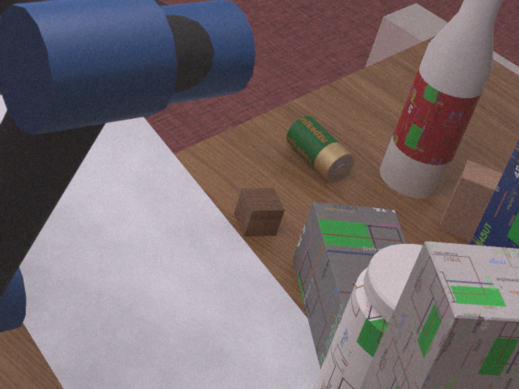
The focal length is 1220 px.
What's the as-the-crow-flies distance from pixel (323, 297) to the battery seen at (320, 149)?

Roughly 21.1 centimetres

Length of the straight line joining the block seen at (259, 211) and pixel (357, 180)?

Roughly 15.2 centimetres

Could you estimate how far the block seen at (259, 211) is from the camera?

Roughly 100.8 centimetres

